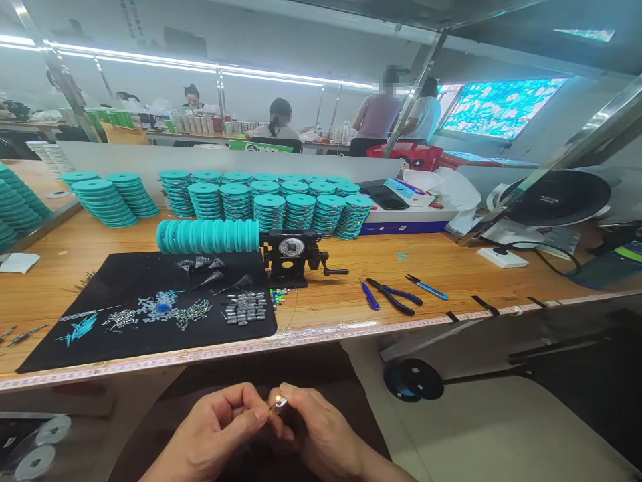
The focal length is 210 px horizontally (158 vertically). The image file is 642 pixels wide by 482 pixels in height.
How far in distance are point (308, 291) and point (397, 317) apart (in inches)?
7.38

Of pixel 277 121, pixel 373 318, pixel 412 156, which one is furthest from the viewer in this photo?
pixel 277 121

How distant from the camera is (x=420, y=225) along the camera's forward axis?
789 mm

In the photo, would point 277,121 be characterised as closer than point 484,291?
No

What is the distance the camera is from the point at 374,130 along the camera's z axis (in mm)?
2086

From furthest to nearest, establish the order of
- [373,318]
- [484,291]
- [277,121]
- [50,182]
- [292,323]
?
[277,121] → [50,182] → [484,291] → [373,318] → [292,323]

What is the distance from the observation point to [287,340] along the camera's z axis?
362 mm

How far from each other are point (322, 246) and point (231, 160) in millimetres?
586

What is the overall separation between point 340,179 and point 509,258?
2.010ft

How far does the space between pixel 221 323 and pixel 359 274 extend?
340mm

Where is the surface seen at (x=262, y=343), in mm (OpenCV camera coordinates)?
(-100, 227, 347)

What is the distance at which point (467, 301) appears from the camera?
0.547 meters

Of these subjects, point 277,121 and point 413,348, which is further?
point 277,121

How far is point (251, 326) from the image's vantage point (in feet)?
1.198

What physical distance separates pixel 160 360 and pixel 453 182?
1039 millimetres

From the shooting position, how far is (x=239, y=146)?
40.80 inches

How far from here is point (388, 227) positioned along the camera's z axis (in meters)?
0.740

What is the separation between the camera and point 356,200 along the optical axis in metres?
0.606

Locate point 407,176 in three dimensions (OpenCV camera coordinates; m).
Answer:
(0.295, -0.298, 0.775)

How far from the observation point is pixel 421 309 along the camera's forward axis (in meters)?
0.482

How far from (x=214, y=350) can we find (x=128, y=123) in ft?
8.245

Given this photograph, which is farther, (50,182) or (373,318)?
(50,182)

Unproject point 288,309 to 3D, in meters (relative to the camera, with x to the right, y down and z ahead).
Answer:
(-0.066, 0.178, 0.413)
